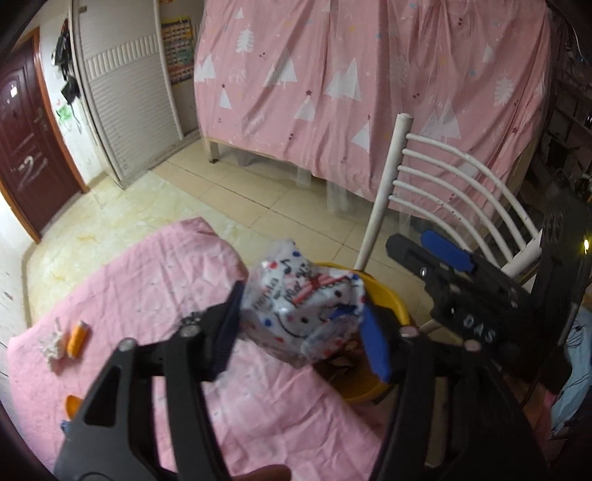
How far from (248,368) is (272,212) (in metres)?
1.232

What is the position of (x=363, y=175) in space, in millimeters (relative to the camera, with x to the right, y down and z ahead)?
(322, -291, 1081)

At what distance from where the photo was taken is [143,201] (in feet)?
4.780

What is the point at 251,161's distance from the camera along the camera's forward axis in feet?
5.491

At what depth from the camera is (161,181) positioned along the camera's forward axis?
5.296 ft

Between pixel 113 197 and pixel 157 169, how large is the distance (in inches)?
19.38

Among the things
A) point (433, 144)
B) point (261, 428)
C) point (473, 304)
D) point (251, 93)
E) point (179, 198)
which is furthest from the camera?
point (179, 198)

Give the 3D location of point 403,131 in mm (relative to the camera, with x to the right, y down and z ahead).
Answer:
(195, -192, 366)

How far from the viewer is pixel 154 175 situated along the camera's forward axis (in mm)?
1668

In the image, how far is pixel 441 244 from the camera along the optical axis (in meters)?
0.186

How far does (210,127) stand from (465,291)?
5.741ft

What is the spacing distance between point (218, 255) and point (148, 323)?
0.121 metres

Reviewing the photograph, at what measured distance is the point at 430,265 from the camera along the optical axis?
12.9 cm

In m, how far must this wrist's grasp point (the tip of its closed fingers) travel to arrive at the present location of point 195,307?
0.148

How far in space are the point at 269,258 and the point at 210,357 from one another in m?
0.056

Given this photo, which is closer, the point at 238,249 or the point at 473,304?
the point at 473,304

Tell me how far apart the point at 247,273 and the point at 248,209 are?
3.888 ft

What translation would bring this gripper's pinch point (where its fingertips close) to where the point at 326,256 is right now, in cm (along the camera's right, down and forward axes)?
(14.3, 8.2, 105.3)

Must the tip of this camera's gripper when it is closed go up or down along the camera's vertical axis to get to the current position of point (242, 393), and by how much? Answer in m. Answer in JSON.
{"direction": "down", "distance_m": 0.107}

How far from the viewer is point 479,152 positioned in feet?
2.424

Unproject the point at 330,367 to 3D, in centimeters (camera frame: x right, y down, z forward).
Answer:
(6.6, 27.7, 41.1)

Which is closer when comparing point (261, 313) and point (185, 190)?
point (261, 313)

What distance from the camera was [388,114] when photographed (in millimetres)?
880

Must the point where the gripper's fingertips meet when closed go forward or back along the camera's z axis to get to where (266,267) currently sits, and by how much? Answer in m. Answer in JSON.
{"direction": "back", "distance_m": 0.025}

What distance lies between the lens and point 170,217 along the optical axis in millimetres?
1353

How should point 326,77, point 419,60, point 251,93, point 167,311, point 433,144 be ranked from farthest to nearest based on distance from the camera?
1. point 251,93
2. point 326,77
3. point 419,60
4. point 433,144
5. point 167,311
